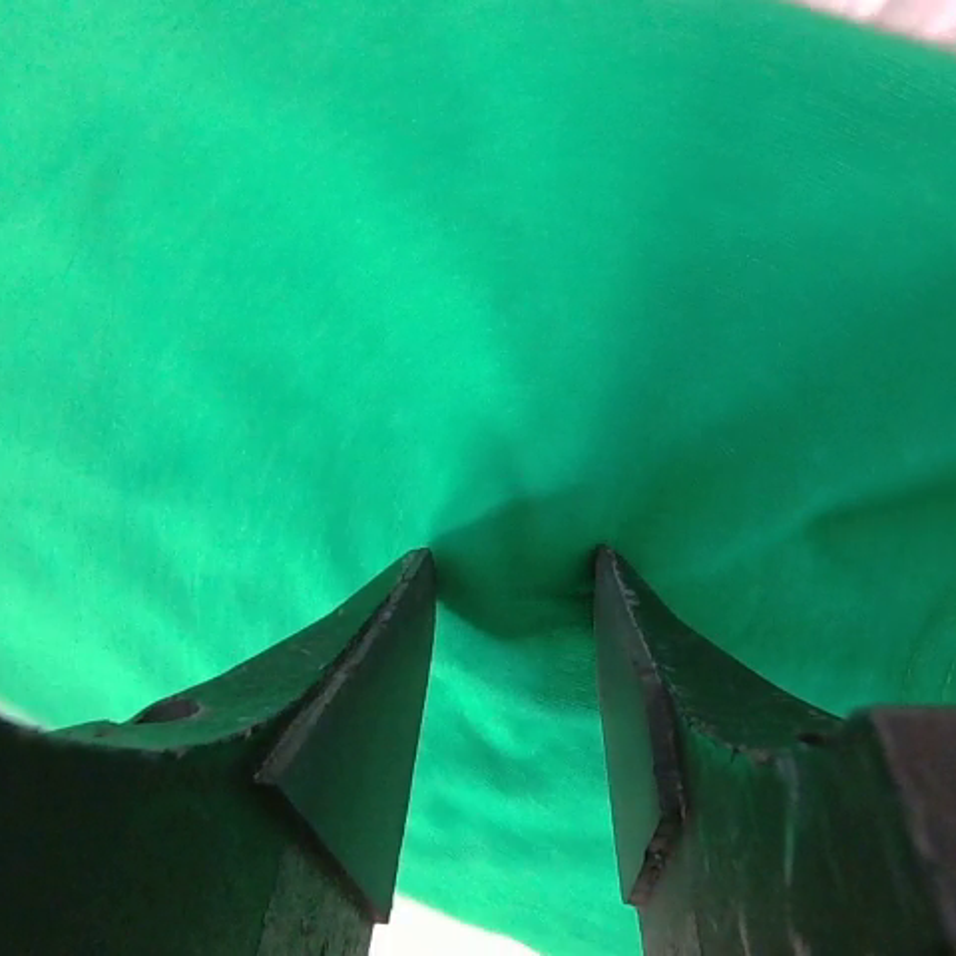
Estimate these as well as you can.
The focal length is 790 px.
### Are my finger tips less than 2 inches off from the green cloth at (765, 297)?
Options: Yes | No
No

